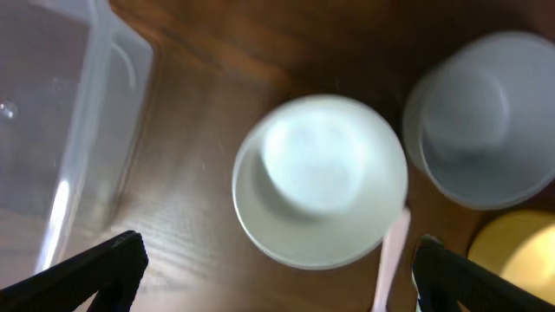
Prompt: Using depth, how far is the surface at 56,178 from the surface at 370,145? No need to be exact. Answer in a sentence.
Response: The direct distance between the surface at 56,178 and the surface at 370,145 works out to 24 cm.

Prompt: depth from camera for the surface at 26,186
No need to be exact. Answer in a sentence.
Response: Seen from the camera, the surface at 26,186 lies at a depth of 21 cm.

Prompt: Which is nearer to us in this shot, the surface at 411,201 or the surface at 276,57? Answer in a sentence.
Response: Comparing the surface at 411,201 and the surface at 276,57, the smaller distance from the camera belongs to the surface at 276,57.

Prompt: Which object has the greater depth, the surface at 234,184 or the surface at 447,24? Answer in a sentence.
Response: Between the surface at 234,184 and the surface at 447,24, the object deeper in the scene is the surface at 447,24.

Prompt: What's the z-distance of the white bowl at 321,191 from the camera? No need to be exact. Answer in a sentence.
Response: As far as I can tell, the white bowl at 321,191 is 24 cm from the camera.

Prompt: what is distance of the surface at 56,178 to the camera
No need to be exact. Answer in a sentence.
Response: The surface at 56,178 sits 21 cm from the camera.

